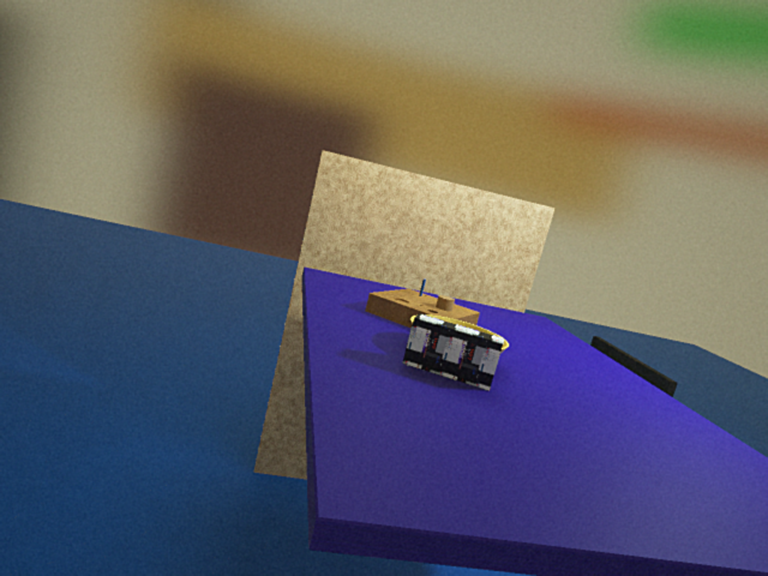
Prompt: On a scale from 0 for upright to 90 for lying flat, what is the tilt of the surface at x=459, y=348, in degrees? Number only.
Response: 0

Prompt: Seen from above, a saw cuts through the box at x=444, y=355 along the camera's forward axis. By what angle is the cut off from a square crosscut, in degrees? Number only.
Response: 15

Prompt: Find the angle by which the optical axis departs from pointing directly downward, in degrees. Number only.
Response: 80

